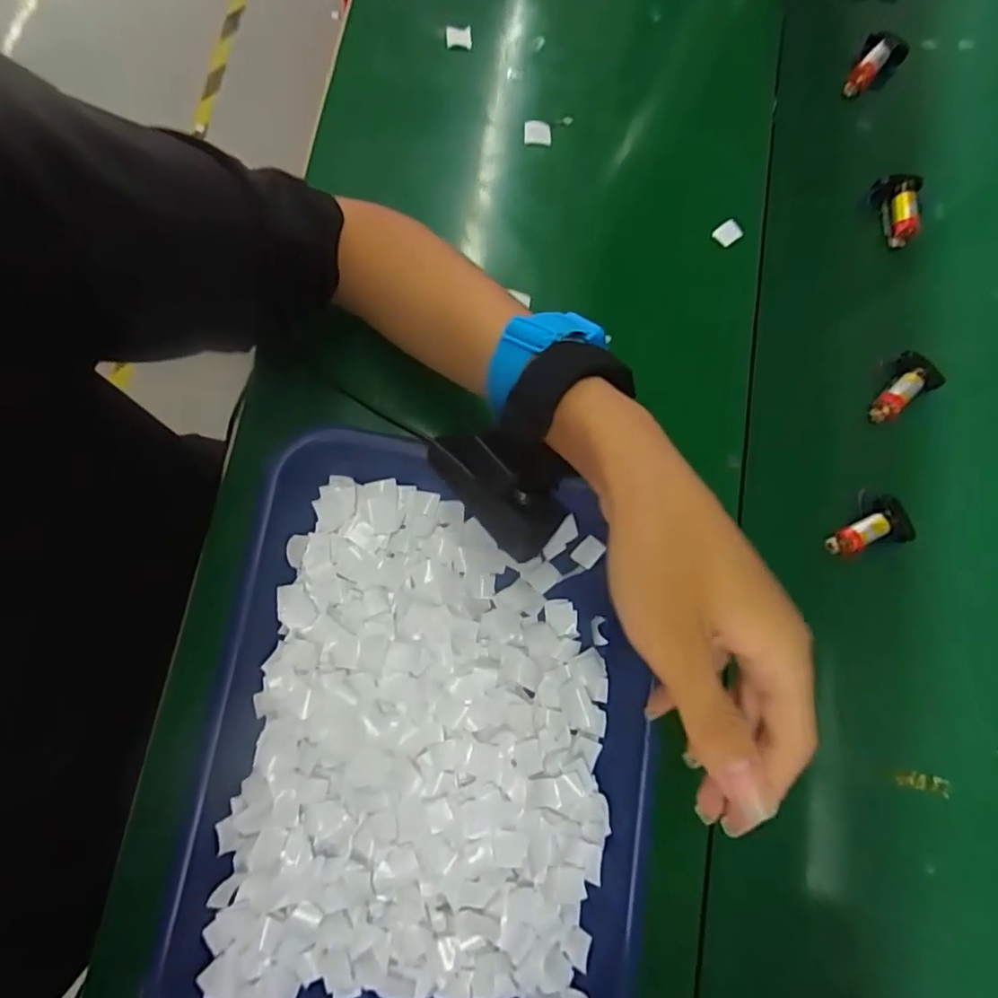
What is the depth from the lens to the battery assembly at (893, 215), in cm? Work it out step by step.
Edge pixels: (895, 174), (895, 249)
Real span across the view: about 5.7 cm
Apparent span = 249 - 174 = 75 px
Focal length: about 580 px
Depth = focal length * real span / apparent span = 580 * 5.7 / 75 = 44.1 cm
